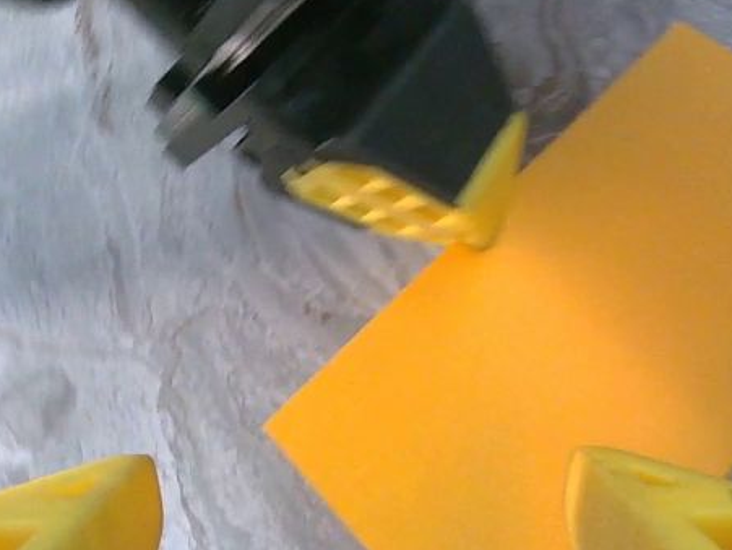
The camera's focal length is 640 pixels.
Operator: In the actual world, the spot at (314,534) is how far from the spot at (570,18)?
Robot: 21.8 centimeters
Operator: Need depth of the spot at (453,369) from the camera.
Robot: 20.0 centimeters
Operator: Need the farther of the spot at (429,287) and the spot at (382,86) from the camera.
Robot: the spot at (429,287)
